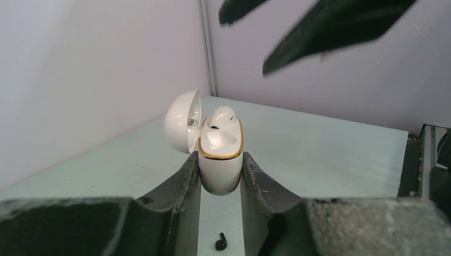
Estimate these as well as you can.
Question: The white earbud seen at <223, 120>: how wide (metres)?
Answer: 0.015 metres

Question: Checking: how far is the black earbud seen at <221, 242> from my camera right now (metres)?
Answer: 0.342 metres

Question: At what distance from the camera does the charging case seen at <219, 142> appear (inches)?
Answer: 4.4 inches

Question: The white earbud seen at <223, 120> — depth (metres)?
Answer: 0.128 metres

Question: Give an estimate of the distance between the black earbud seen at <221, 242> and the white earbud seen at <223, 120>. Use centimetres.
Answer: 27.7 centimetres

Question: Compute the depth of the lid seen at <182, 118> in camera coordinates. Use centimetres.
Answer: 10.6 centimetres

